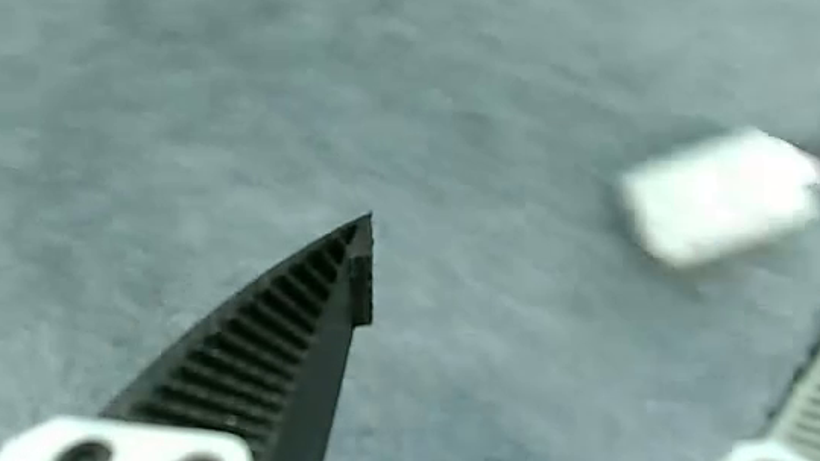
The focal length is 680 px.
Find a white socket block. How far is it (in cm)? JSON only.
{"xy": [712, 200], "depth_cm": 21.8}
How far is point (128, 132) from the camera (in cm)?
27.9
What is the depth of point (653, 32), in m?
0.240
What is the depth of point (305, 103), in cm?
26.4
